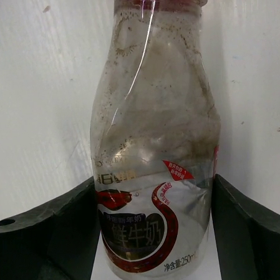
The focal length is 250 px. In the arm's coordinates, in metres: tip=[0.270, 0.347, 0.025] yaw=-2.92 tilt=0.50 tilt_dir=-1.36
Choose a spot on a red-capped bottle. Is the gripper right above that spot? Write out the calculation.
Red-capped bottle: at (152, 181)
Going straight down, the gripper lands at: (158, 179)
Gap right in the picture ≈ -0.001 m
Gap up in the picture ≈ 0.020 m
Picture right, in the arm's axes = (cos(yaw), sin(yaw)) = (cos(-2.92), sin(-2.92)) = (-0.976, -0.220)
Picture up, in the arm's axes = (-sin(yaw), cos(yaw)) = (0.220, -0.976)
Move = gap right × picture right + gap up × picture up = -0.001 × (-0.976, -0.220) + 0.020 × (0.220, -0.976) = (0.005, -0.019) m
New position = tip + move = (0.270, 0.347) + (0.005, -0.019) = (0.275, 0.328) m
Distance to move = √(0.005² + (-0.019)²) = 0.01965 m
Lined up (within 0.02 m)? 0.01965 < 0.02, so yes
